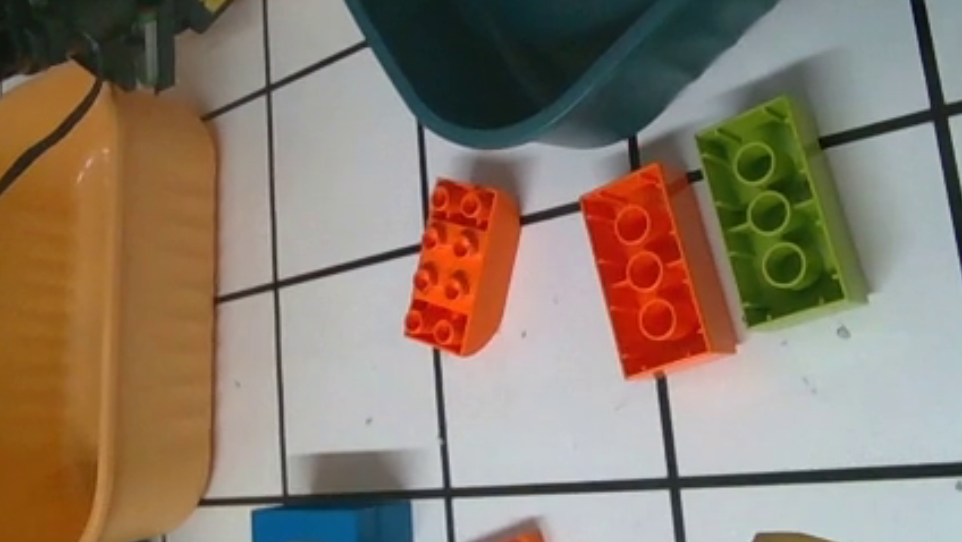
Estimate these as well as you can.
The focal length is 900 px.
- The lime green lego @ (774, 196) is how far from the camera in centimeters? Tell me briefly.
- 26.2 cm, roughly.
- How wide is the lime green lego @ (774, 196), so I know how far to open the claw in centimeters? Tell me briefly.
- About 3.4 cm, judging by the image.
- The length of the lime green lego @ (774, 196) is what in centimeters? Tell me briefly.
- My estimate is 6.4 cm.
